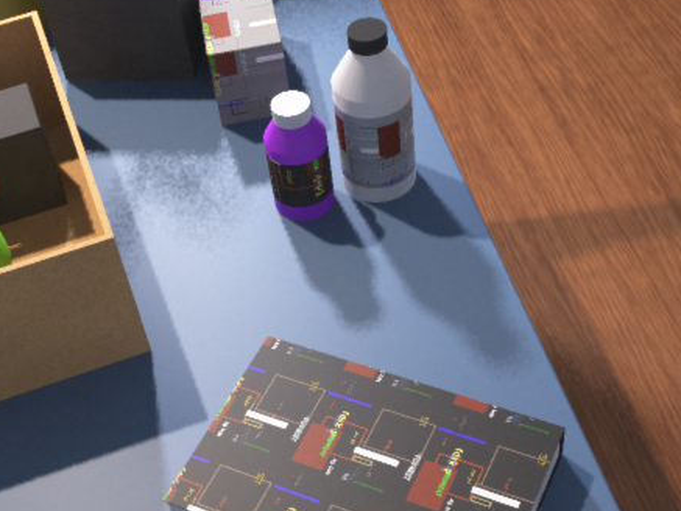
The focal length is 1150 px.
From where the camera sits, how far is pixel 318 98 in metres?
1.051

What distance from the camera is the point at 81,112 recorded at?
1.070m

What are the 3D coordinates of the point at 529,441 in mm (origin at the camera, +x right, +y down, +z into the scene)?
(120, 119, 735)

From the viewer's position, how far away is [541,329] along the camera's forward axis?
1.757m

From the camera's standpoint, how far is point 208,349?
0.854 m

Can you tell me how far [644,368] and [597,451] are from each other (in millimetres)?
165

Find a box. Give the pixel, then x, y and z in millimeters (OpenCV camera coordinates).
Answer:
[242, 42], at (-84, -181, 989)

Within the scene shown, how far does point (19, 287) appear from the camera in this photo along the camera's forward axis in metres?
0.772

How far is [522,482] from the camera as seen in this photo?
0.714 metres

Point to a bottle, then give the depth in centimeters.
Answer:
(298, 159), 89.5 centimeters

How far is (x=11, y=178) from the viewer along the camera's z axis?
939 millimetres

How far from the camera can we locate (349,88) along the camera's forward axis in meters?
0.878

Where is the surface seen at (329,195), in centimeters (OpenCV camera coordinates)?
(-0.9, -4.9, 94.0)
